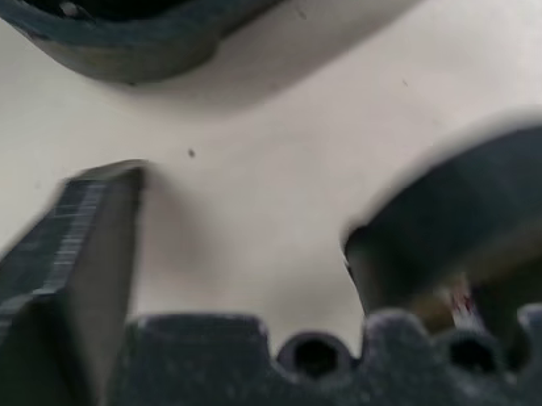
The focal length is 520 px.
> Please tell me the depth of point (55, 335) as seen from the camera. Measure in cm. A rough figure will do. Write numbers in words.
Six centimetres
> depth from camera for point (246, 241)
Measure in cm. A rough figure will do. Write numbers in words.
Ten centimetres
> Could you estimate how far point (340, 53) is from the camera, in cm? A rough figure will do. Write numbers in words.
Eleven centimetres
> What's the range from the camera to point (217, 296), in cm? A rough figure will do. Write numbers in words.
Ten centimetres
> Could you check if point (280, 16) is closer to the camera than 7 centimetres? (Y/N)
N
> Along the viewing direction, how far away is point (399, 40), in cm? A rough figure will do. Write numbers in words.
Eleven centimetres
